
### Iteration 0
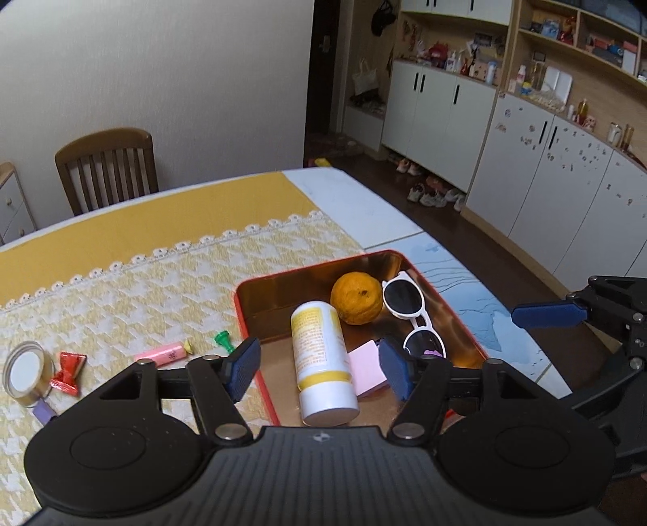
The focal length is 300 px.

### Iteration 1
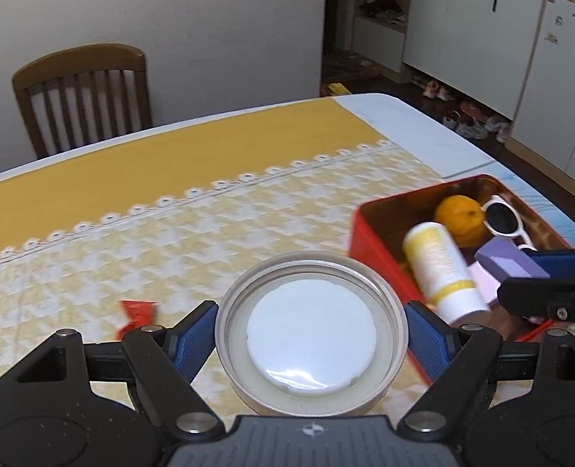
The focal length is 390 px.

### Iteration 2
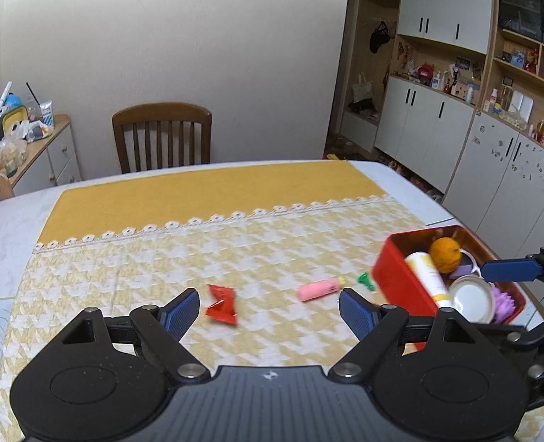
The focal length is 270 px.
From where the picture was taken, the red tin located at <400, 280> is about 28.1 cm away.
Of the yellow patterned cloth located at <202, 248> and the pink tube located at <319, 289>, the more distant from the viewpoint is the yellow patterned cloth.
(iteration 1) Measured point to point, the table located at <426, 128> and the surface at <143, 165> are 44.2 cm apart.
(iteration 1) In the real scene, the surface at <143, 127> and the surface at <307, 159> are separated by 72.0 cm, point to point.
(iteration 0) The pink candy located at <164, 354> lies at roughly 25.7 cm from the camera.
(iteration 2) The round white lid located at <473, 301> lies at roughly 25.4 cm from the camera.
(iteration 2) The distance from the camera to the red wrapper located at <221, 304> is 26.2 cm.
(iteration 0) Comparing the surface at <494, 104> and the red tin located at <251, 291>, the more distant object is the surface at <494, 104>.
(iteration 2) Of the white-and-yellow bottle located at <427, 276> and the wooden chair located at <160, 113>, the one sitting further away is the wooden chair.
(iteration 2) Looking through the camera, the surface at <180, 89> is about 98.9 cm away.
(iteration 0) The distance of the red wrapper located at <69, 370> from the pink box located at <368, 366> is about 30.1 cm.
